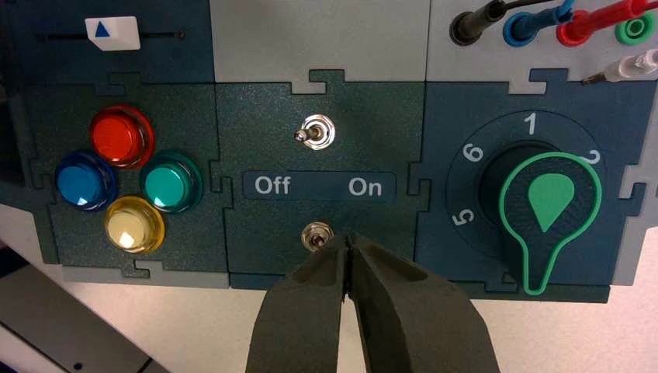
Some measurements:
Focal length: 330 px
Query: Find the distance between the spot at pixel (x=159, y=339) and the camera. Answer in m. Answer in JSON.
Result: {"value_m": 0.252}
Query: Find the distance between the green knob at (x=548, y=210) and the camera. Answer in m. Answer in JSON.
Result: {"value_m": 0.137}
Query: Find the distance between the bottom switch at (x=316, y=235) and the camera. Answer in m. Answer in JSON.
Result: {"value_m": 0.167}
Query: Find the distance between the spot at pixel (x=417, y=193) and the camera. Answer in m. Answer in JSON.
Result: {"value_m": 0.160}
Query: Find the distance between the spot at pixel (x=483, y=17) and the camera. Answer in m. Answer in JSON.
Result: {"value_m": 0.119}
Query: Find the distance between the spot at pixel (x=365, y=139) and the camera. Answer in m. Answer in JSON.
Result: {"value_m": 0.156}
